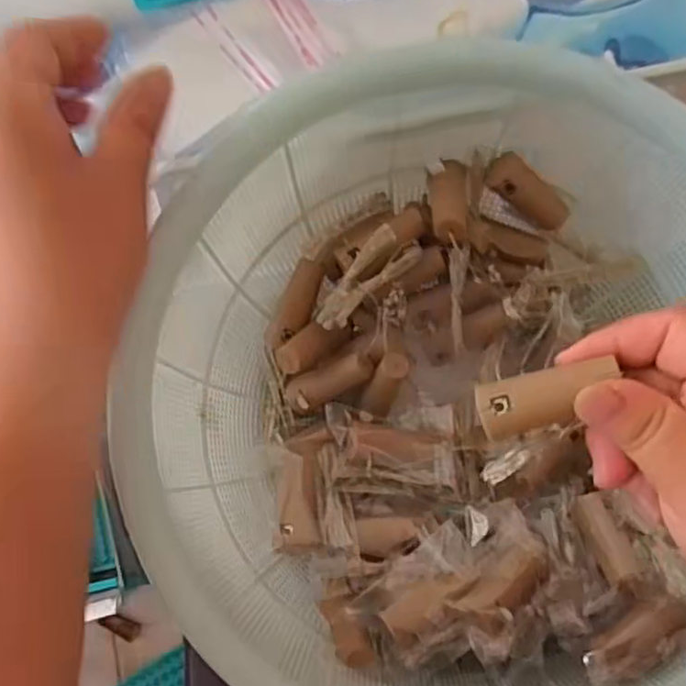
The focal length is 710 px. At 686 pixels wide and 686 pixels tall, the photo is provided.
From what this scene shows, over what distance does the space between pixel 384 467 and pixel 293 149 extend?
0.166 metres

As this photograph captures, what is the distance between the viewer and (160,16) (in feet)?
1.306

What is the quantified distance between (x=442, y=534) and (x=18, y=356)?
0.216 meters

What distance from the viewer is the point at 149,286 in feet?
1.029

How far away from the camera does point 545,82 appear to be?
0.373m

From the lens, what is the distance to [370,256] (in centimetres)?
38.2

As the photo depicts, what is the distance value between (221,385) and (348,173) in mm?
135

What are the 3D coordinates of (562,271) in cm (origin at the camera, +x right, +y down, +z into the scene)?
(12.9, -3.8, 42.5)

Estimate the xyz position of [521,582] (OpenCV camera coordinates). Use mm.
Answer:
(84, 115, 318)

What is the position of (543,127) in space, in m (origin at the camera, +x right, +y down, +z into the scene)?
(0.106, -0.109, 0.393)

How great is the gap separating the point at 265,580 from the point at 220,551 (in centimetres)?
2.8

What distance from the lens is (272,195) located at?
0.370m

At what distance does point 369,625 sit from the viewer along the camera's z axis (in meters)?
0.339

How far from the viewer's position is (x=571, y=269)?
0.424 m

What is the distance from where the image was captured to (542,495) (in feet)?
1.196

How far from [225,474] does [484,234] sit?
0.193 meters

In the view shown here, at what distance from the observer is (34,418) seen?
0.802 feet
